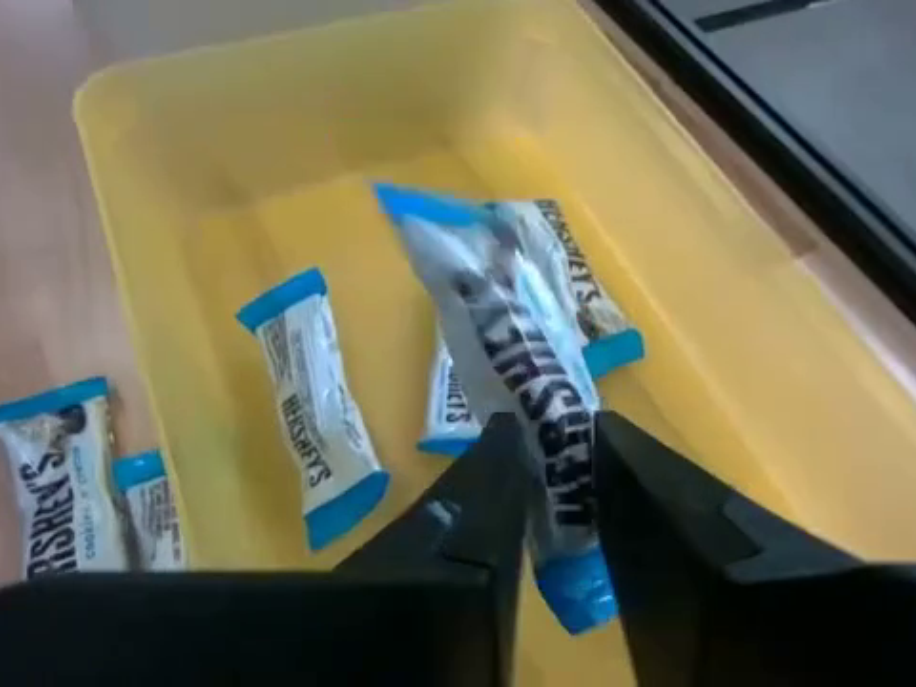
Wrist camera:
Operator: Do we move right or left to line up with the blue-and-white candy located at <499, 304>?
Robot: left
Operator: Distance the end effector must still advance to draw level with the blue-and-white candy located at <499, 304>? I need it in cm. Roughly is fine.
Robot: 2 centimetres
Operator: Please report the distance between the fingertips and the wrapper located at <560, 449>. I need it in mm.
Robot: 3 millimetres
